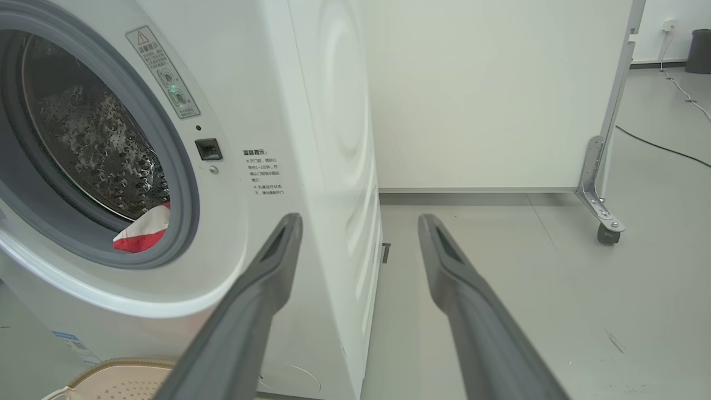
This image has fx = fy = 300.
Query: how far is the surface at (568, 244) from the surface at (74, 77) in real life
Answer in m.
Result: approximately 1.074 meters
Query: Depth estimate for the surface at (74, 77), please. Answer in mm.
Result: approximately 395 millimeters
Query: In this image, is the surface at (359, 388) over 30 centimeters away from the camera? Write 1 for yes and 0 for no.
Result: 1
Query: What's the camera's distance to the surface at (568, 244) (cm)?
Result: approximately 78.9 centimeters
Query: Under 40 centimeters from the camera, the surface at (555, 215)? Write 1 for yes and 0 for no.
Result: 0
